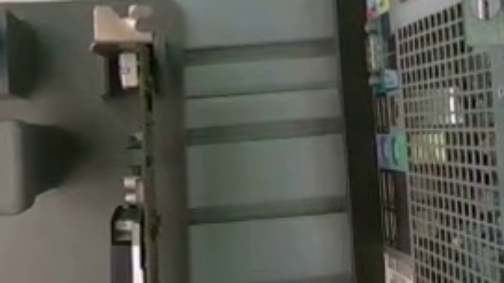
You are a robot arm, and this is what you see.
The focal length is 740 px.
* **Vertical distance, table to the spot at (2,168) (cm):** 15
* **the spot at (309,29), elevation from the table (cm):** 0
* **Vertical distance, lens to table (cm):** 37
